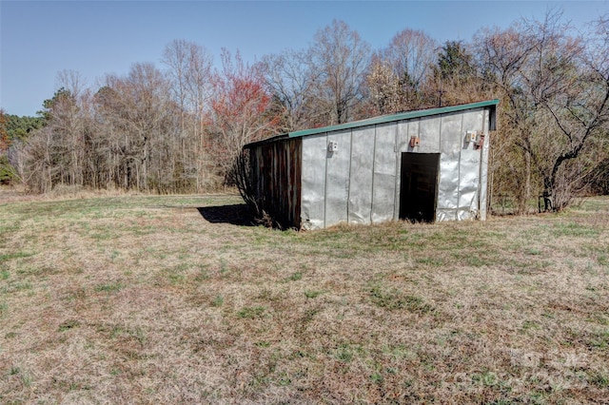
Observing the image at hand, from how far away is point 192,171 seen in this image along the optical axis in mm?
21547

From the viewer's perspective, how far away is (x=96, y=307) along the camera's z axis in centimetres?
402

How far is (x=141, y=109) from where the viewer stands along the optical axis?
22.0m

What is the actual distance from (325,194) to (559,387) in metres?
5.87

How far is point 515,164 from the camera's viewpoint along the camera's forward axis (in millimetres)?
10984

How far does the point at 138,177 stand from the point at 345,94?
15.7 metres

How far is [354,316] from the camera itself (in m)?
3.64

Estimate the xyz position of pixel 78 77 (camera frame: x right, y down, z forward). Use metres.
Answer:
(-13.47, -7.46, 22.22)

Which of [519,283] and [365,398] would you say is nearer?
[365,398]

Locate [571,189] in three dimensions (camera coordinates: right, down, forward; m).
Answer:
(7.42, -0.36, 10.37)

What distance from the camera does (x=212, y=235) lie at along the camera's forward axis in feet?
25.4

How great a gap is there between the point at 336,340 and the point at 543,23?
13.3m

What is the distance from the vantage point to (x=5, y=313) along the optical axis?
392 cm

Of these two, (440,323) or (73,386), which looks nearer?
(73,386)

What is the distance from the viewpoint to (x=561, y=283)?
4.42 m

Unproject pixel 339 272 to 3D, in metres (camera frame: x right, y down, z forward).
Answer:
(0.47, 0.95, 5.04)

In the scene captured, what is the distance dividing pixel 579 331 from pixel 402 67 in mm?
26345

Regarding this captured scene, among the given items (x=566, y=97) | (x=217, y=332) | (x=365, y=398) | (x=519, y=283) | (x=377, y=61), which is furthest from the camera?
(x=377, y=61)

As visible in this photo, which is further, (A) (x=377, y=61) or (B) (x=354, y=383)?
(A) (x=377, y=61)

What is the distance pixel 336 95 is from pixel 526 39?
1503cm

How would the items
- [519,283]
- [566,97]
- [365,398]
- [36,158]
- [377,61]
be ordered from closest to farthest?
[365,398], [519,283], [566,97], [36,158], [377,61]

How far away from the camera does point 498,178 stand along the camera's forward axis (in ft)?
34.8

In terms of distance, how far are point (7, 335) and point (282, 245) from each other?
4.08 metres
